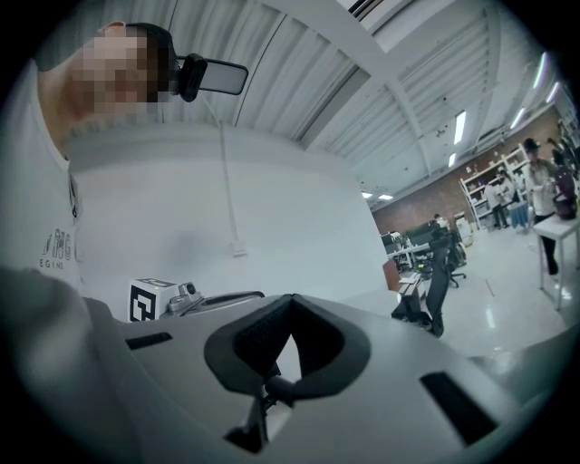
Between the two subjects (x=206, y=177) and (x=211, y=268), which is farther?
(x=206, y=177)

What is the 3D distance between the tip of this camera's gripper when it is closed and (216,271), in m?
0.740

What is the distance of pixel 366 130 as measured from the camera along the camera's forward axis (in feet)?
5.278

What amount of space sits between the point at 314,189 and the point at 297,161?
377 millimetres

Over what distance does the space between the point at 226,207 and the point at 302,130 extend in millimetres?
1328

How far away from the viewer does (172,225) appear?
638mm

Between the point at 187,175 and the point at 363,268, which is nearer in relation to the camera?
the point at 187,175

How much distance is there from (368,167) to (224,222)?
10.286 ft

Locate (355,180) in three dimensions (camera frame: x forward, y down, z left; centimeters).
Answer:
(207.3, -79.2, -104.2)

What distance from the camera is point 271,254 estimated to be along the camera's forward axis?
0.898 meters

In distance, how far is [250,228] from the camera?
2.901 ft

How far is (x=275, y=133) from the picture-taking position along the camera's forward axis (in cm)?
140.3

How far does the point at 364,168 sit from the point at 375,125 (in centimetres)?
124.0

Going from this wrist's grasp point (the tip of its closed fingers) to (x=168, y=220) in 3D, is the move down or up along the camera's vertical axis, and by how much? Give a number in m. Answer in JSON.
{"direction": "up", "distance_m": 0.100}

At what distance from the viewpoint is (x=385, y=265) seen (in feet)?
5.434

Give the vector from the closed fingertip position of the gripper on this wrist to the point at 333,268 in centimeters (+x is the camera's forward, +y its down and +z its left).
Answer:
(102.4, 29.2, -35.8)

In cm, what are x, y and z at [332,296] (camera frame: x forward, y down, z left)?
(102.1, 55.2, -32.2)

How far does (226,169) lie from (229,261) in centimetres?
68.9

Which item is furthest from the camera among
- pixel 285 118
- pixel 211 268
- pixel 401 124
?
pixel 401 124

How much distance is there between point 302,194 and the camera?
4.131 feet

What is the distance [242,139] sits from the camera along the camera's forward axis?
1.128 m

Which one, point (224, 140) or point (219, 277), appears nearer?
point (219, 277)

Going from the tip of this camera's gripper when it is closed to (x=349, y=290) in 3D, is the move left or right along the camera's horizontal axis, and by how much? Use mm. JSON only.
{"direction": "right", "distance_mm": 531}

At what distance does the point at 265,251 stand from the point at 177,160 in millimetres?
925

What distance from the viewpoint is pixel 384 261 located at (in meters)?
1.686

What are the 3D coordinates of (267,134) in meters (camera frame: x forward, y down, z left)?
(1.340, -1.051, 0.274)

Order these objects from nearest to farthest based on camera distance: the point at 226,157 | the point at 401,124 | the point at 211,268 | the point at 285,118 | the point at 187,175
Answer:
the point at 211,268
the point at 187,175
the point at 226,157
the point at 285,118
the point at 401,124
